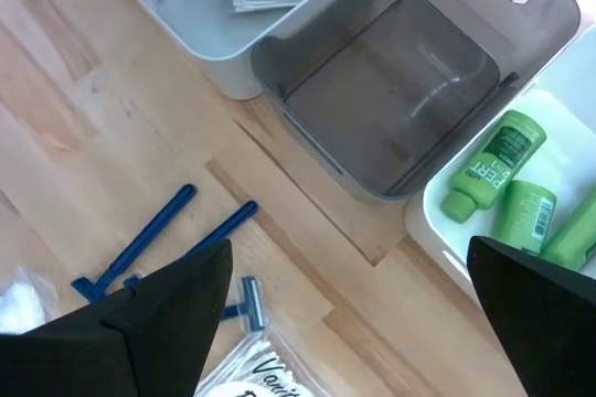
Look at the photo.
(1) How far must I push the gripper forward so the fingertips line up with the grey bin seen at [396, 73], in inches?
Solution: Along where the gripper points, the separation between its tips and the grey bin seen at [396, 73] is 9.2 in.
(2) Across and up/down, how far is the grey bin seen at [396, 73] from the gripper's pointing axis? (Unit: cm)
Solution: To line the gripper up with the grey bin seen at [396, 73] in its own frame, it should move 5.1 cm to the right and 4.7 cm up.
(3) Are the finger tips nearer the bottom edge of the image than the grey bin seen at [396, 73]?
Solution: Yes.
